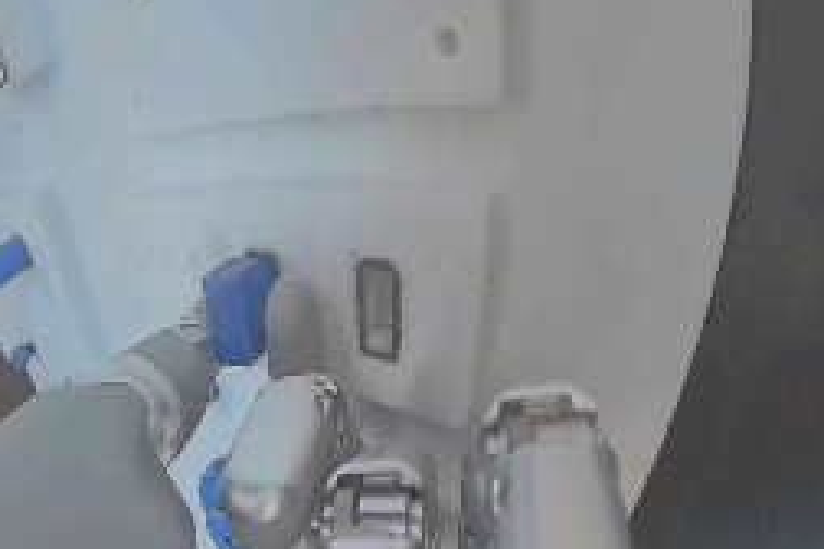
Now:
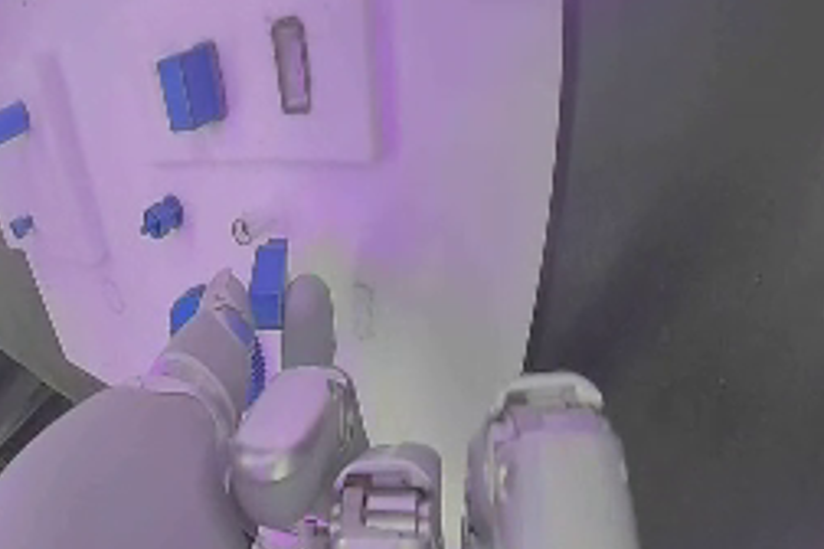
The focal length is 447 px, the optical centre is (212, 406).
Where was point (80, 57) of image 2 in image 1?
[91, 205]
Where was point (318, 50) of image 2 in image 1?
[415, 302]
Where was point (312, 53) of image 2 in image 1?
[406, 303]
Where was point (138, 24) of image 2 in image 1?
[170, 196]
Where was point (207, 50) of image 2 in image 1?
[269, 266]
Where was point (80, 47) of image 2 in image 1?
[91, 195]
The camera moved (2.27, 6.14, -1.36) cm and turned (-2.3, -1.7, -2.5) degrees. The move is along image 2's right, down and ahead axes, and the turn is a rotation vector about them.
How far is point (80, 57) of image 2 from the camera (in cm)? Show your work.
Same point in image 1: (91, 205)
Lens distortion: too large to triangulate
Depth ≈ 19.3 cm
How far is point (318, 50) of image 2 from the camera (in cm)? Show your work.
Same point in image 1: (415, 302)
Lens distortion: too large to triangulate
Depth ≈ 11.3 cm
